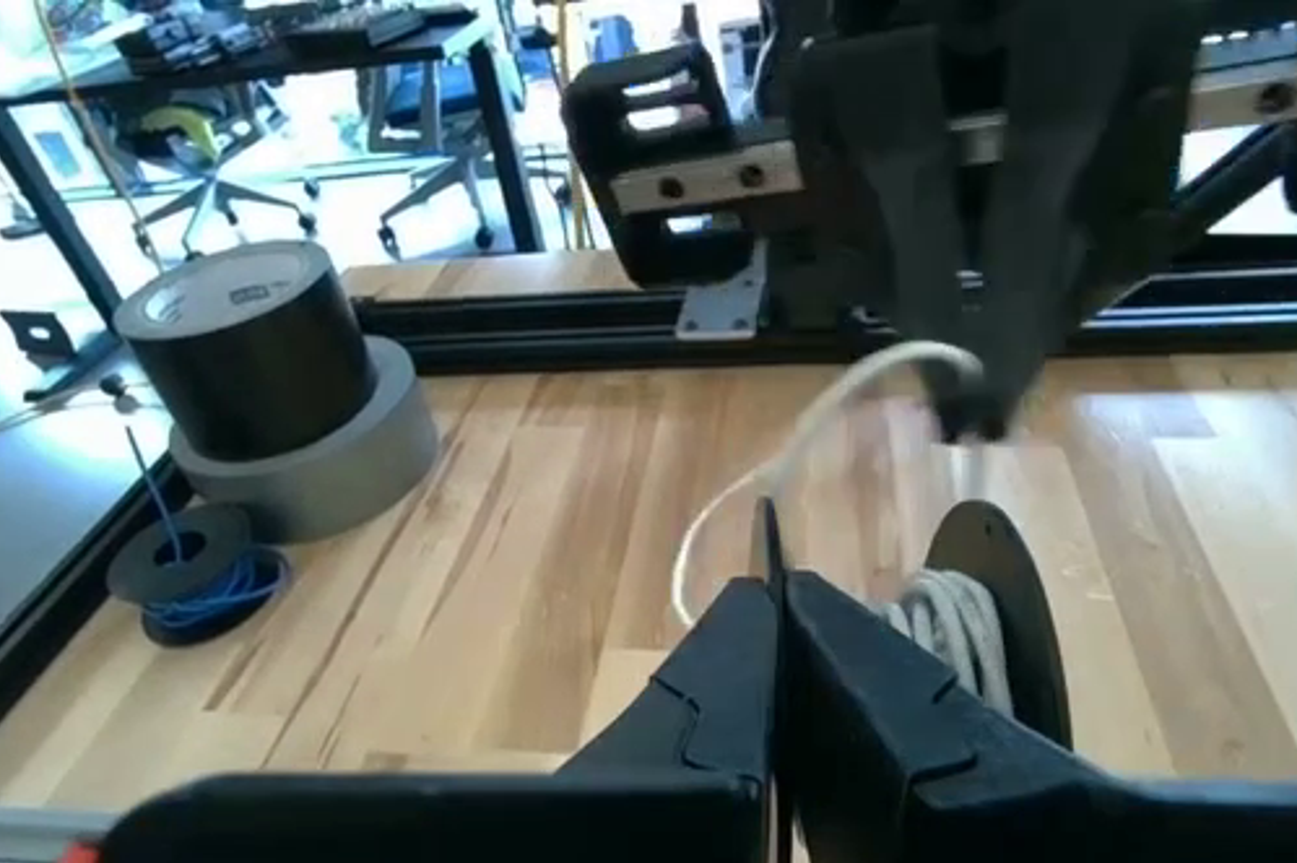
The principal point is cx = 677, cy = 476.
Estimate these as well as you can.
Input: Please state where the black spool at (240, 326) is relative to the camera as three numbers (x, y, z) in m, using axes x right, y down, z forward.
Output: (-0.204, -0.070, 0.389)
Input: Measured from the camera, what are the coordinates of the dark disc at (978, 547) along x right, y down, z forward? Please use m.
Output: (0.053, 0.013, 0.149)
